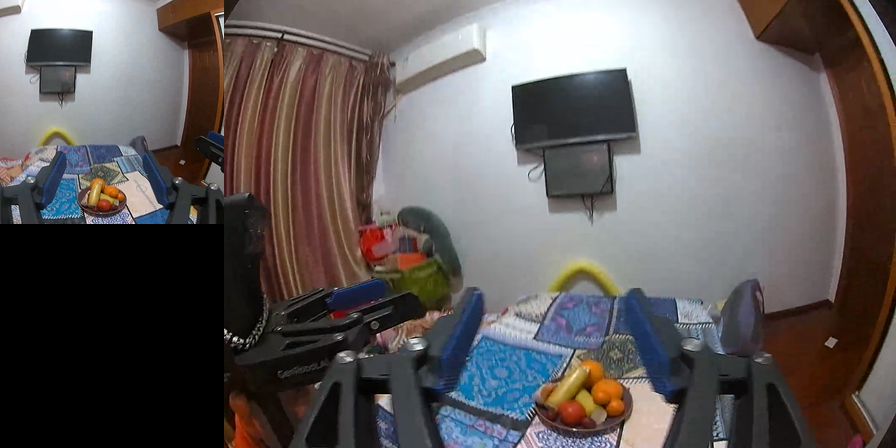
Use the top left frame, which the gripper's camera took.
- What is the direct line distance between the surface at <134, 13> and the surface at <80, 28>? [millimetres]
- Roughly 864 mm in a straight line.
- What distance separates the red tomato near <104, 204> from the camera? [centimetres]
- I'd estimate 37.6 cm.
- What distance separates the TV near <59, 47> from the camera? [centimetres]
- The camera is 124.2 cm from the TV near <59, 47>.
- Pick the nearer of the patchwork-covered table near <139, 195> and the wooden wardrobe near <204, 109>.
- The closer one is the patchwork-covered table.
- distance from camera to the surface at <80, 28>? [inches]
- The surface at <80, 28> sits about 53.0 in away.
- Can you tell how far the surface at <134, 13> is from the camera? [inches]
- 61.3 in.
